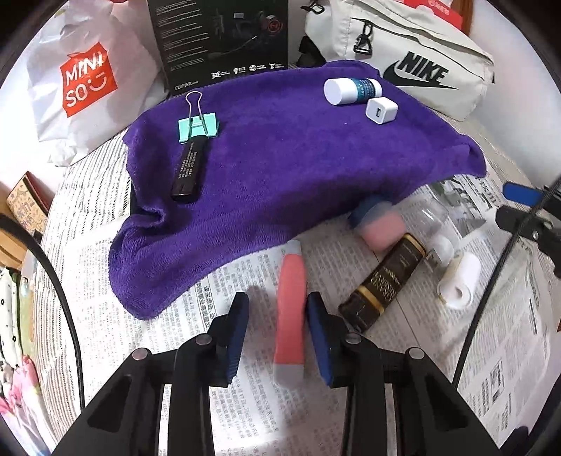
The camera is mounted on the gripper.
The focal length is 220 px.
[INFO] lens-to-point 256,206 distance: 4.5 inches
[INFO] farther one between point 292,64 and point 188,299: Point 292,64
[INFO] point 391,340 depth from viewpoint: 4.4 inches
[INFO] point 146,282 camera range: 4.2 inches
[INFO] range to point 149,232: 4.5 inches
